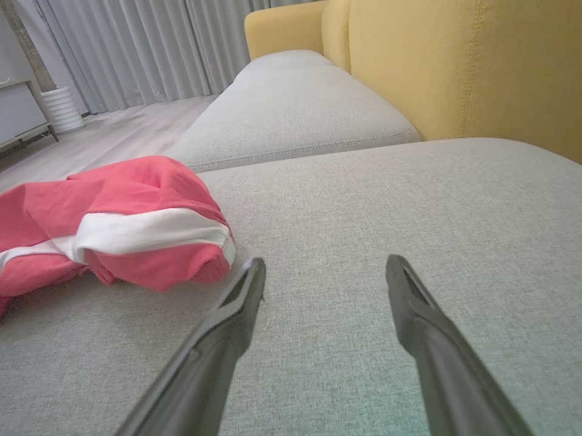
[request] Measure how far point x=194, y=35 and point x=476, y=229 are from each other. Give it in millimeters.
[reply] Approx. 3864 mm
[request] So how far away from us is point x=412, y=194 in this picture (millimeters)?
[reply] Approx. 281 mm
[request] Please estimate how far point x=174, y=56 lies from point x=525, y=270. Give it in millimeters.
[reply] Approx. 3986 mm
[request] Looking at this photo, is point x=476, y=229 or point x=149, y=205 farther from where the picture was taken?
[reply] Point x=476, y=229
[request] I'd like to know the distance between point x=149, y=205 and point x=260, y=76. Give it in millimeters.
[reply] Approx. 1267 mm
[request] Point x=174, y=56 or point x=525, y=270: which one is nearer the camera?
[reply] Point x=525, y=270
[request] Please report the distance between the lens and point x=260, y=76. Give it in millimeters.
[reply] Approx. 1313 mm
